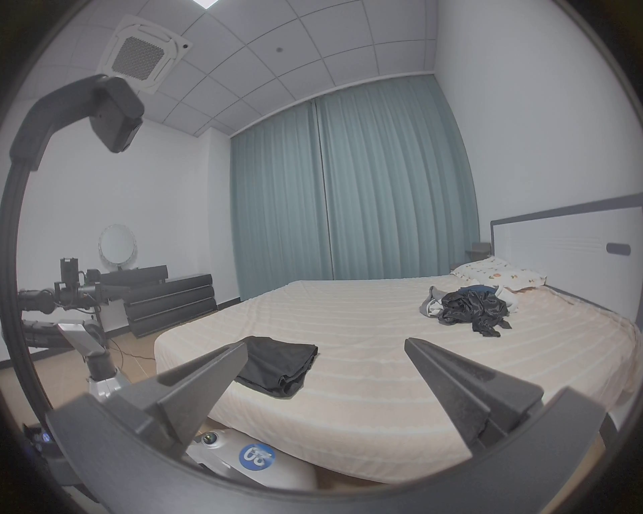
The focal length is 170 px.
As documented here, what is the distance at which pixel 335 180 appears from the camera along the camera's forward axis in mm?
1824

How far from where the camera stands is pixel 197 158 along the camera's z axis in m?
2.157
